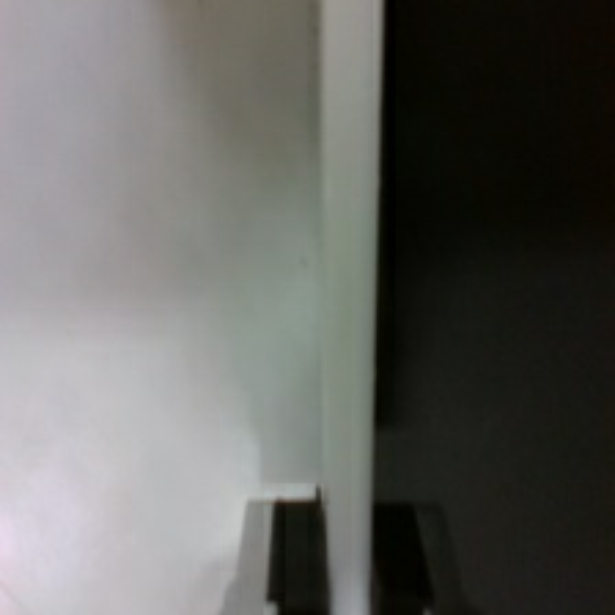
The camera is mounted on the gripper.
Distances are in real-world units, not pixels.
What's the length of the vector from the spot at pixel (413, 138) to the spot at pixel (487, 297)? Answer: 2.7 centimetres.
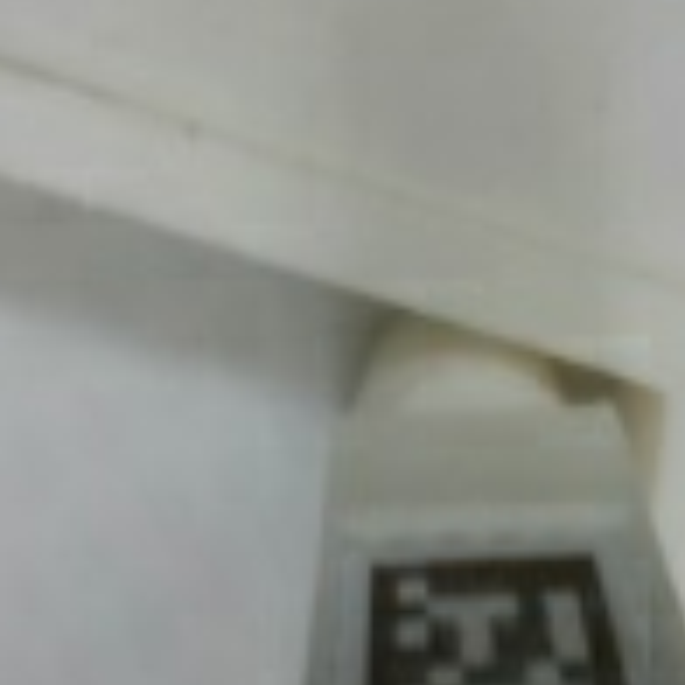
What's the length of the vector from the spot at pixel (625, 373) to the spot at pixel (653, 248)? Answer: 0.8 centimetres.
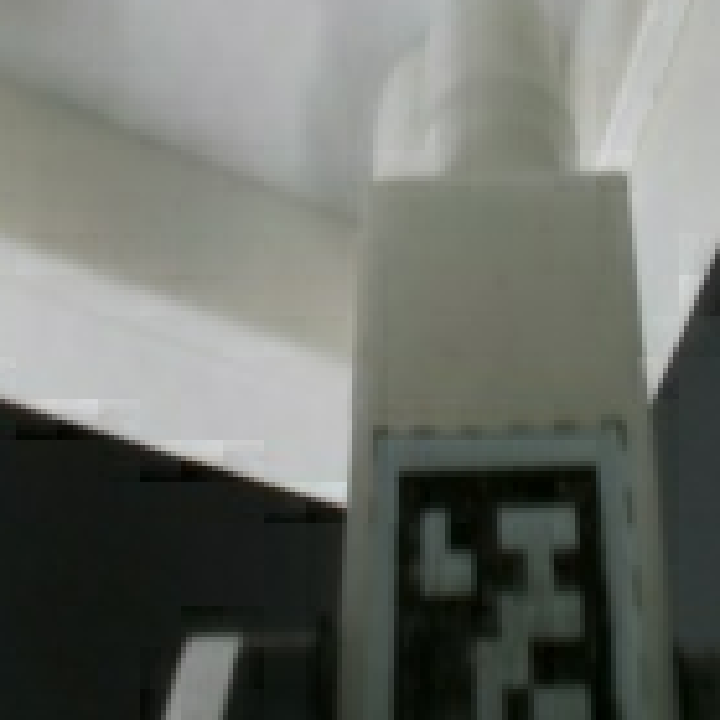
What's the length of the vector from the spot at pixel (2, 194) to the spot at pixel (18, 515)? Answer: 9.0 centimetres.
